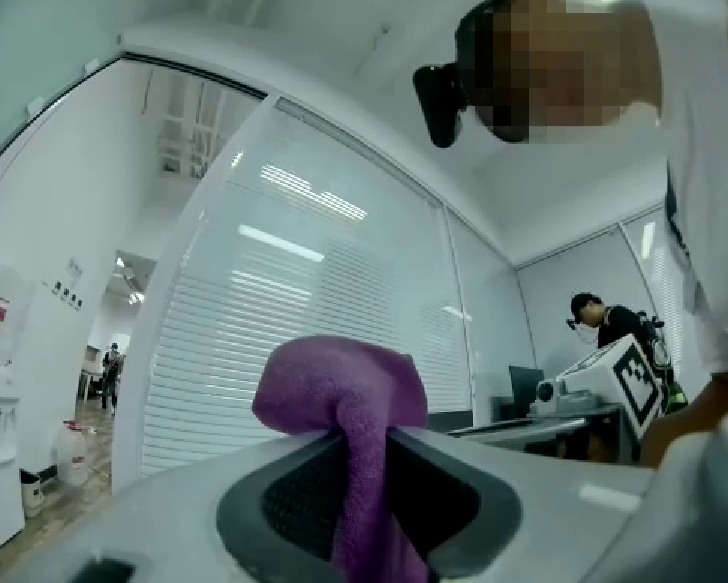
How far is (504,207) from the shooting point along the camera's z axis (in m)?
2.419

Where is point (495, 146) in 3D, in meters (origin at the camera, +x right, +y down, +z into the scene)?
(1.593, -1.831, 2.360)

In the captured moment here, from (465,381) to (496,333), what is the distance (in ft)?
1.895

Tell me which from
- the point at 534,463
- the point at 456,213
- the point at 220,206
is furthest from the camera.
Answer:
the point at 456,213

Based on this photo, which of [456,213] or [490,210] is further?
[490,210]

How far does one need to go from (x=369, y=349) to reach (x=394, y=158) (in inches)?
61.26

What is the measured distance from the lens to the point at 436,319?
3.429 ft

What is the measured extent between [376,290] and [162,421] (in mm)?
781

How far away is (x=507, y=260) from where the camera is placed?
6.916 feet

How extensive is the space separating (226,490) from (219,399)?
553 mm

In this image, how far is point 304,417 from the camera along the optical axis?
10.0 cm

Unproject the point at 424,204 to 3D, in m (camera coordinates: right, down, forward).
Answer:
(0.392, -0.572, 1.424)

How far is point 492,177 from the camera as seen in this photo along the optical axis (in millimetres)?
2623

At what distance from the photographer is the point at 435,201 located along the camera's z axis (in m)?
1.546

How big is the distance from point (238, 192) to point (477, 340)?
1336 mm

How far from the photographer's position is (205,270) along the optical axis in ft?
1.755

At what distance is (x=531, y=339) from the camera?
73.14 inches

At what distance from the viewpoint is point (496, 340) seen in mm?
1367

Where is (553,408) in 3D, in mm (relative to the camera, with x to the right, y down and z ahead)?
(166, 97, 146)

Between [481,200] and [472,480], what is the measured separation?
2.852m

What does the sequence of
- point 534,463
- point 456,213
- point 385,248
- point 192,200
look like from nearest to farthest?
point 534,463, point 192,200, point 385,248, point 456,213

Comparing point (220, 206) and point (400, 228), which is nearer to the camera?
point (220, 206)

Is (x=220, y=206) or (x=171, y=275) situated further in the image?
(x=220, y=206)
